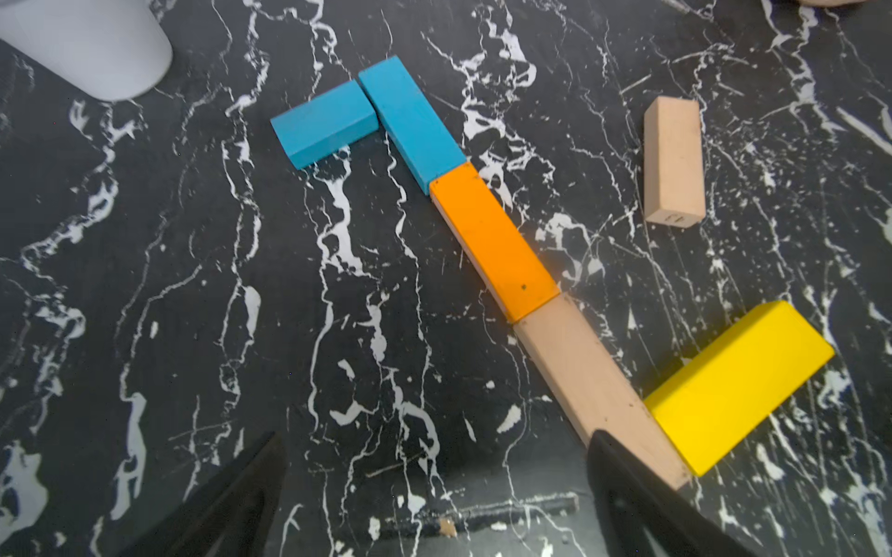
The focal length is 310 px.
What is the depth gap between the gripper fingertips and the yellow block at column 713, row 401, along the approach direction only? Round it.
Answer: 4 cm
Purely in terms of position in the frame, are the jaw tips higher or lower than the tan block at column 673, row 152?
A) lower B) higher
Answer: A)
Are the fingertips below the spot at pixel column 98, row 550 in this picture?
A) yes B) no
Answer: B)
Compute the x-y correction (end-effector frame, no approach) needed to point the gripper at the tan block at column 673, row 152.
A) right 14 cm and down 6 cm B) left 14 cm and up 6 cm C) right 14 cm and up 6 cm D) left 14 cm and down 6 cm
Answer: C)
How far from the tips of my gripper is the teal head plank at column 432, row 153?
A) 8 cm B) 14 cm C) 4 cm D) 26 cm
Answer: B)
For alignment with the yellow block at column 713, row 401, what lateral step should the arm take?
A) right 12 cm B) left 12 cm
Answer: A)
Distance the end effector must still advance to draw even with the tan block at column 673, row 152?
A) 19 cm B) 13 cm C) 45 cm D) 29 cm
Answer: B)
